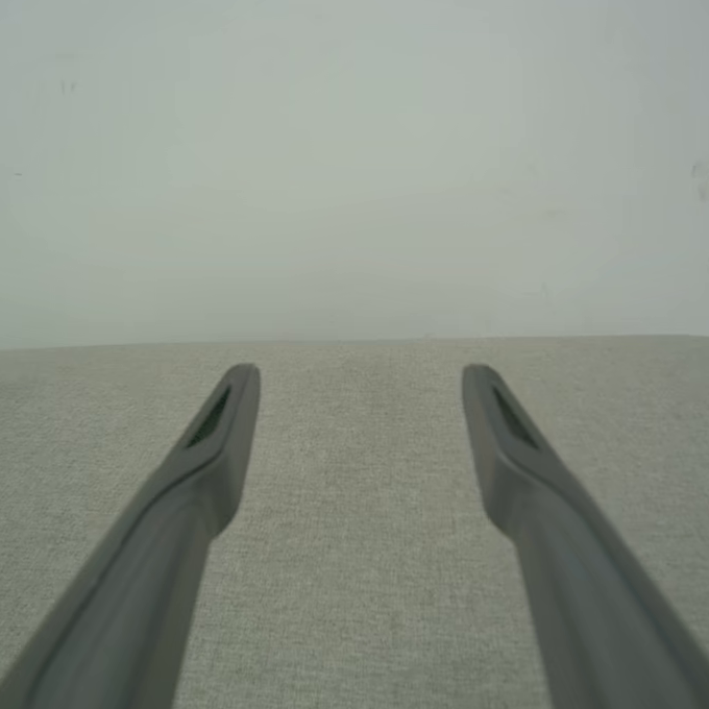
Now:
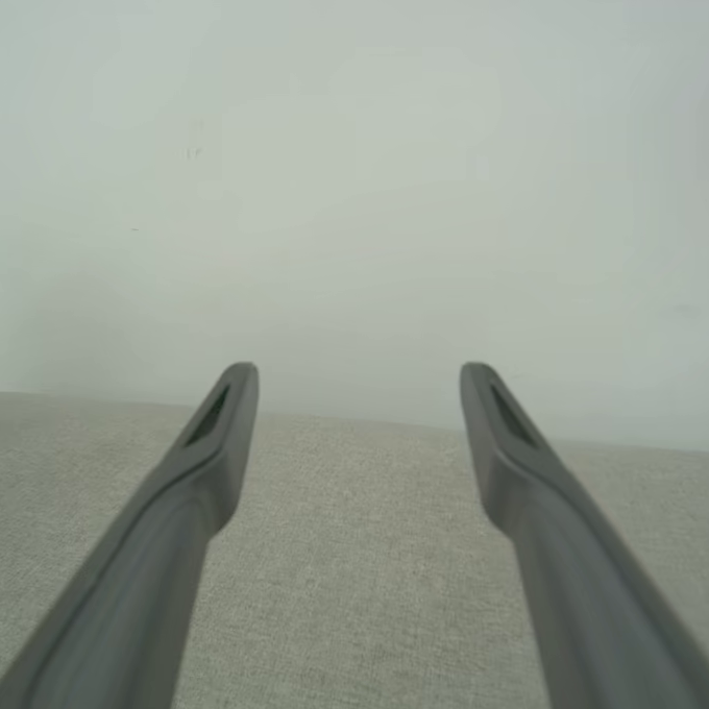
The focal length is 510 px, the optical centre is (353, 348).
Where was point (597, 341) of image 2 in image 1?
[479, 250]
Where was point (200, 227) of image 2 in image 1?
[85, 166]
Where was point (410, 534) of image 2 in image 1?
[299, 420]
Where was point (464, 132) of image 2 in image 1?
[337, 52]
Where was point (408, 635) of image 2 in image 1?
[293, 494]
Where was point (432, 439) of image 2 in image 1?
[327, 347]
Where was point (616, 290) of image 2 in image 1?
[491, 200]
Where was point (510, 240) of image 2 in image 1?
[391, 158]
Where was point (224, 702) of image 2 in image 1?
hidden
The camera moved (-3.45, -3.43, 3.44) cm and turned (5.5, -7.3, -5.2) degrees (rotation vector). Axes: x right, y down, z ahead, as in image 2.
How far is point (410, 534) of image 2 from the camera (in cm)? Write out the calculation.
In image 1: (299, 420)
Lens distortion: small
Without the rotation = (299, 420) rotated by (-5.5, 7.3, 5.2) degrees = (355, 468)
Shift in y = 468 − 534 = -66 px
Pixels from centre = 468 − 348 = 120 px
Depth = (focal length × move down − pixels from centre × move ahead) ÷ shift = (510 × (-3.43) − 120 × 3.44) ÷ (-66) = (-1749.3 − 412.8) ÷ (-66) = -2162.1 ÷ (-66) = 32.8 cm
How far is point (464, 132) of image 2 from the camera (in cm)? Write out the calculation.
In image 1: (337, 52)
Lens distortion: small
Without the rotation = (337, 52) rotated by (-5.5, 7.3, 5.2) degrees = (425, 115)
Shift in x = 425 − 464 = -39 px
Pixels from centre = 425 − 353 = 72 px
Depth = (focal length × move right − pixels from centre × move ahead) ÷ shift = (510 × (-3.45) − 72 × 3.44) ÷ (-39) = (-1759.5 − 247.68) ÷ (-39) = -2007.18 ÷ (-39) = 51.5 cm
